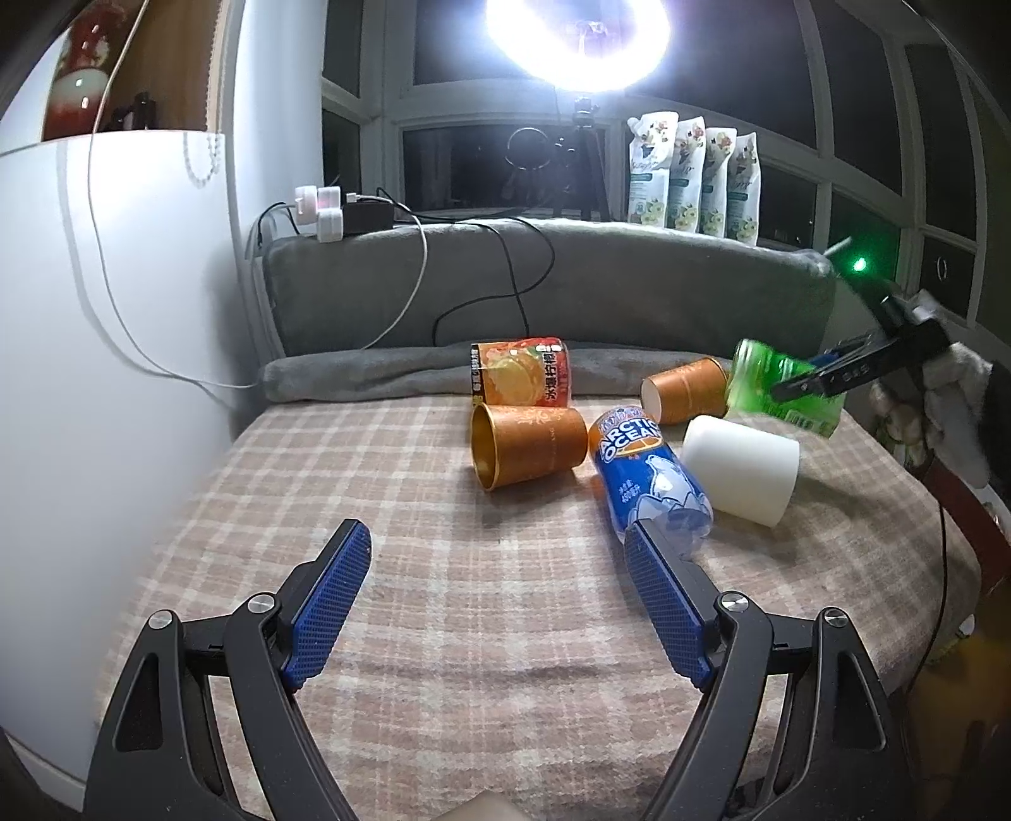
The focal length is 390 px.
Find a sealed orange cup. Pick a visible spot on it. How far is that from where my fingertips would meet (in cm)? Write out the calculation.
Where the fingertips would meet: pixel (498, 522), depth ≈ 13.1 cm
Sealed orange cup: pixel (522, 373), depth ≈ 35.8 cm
Ahead = object depth − fingertip depth = 35.8 − 13.1 = 22.7 cm
Right of the fingertips ≈ 2.1 cm
Down from the fingertips ≈ -7.9 cm
Distance = √(ahead² + right² + down²) = √(22.7² + 2.1² + (-7.9)²) = 24.1 cm
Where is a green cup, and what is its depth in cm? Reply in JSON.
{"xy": [768, 386], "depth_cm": 27.0}
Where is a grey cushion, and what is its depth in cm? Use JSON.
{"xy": [550, 285], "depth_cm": 43.2}
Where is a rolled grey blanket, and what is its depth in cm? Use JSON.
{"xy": [380, 373], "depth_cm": 43.8}
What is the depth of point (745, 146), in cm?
45.2
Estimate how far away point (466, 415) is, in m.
0.411
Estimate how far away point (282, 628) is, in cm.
6.6
